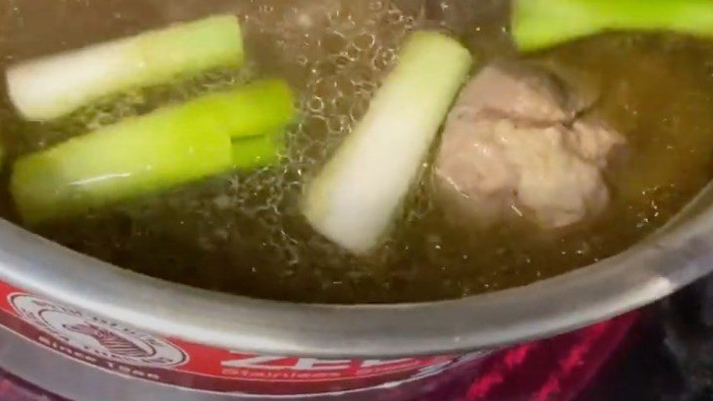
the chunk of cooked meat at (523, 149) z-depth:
0.346 metres.
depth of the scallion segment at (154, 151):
0.335 metres.
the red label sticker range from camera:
0.313 metres.
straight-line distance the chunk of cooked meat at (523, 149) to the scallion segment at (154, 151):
0.072 metres.
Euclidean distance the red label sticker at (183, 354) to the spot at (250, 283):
0.028 metres.
